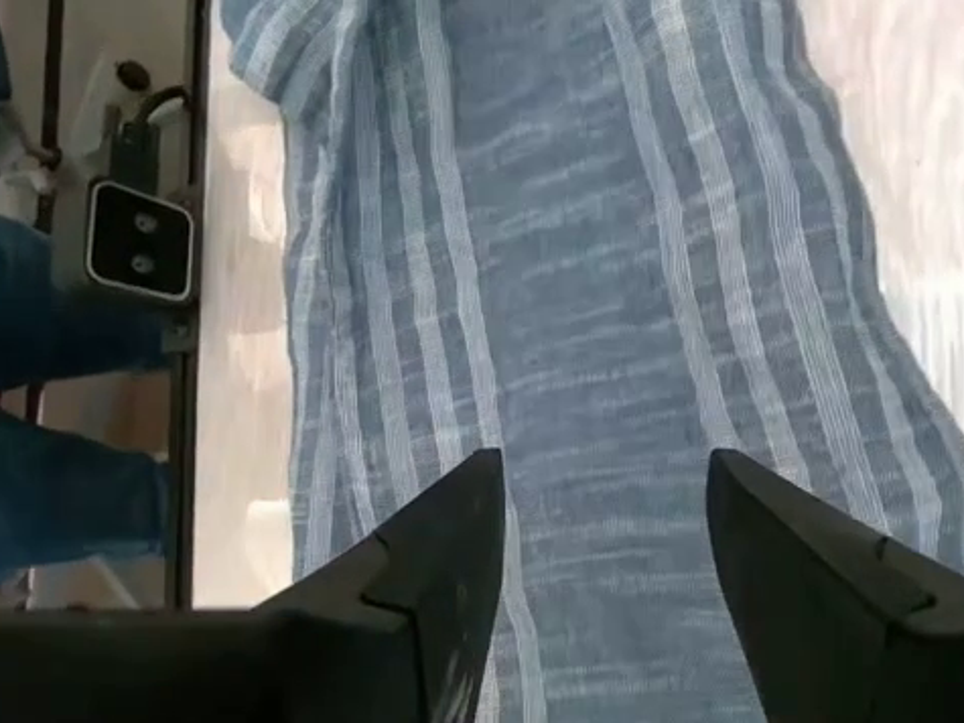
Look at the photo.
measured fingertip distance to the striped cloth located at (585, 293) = 13 cm
